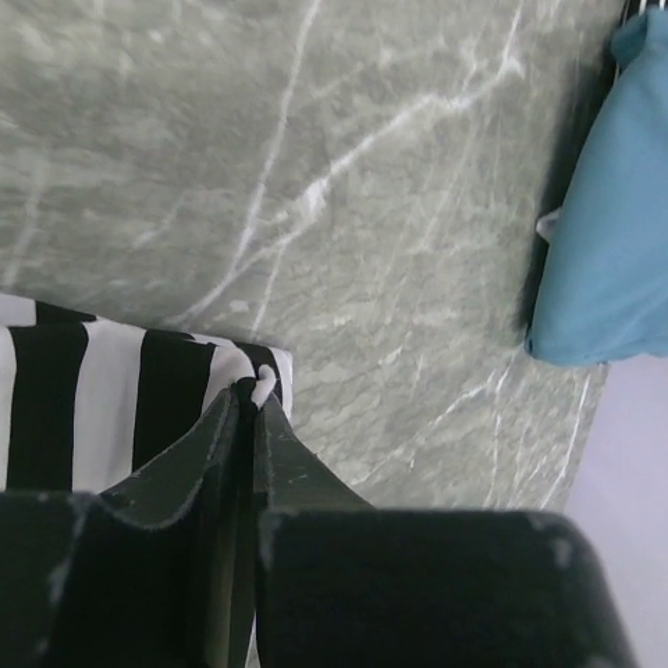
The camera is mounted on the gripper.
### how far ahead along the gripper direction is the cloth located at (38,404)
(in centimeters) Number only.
1.0

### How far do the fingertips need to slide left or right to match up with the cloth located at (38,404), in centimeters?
left: 6.8

